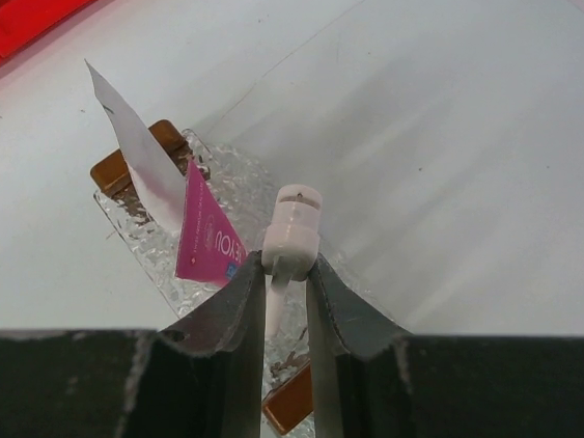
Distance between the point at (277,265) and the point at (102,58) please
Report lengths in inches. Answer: 13.2
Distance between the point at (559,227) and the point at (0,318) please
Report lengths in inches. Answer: 17.2
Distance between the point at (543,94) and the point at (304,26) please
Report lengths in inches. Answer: 8.7
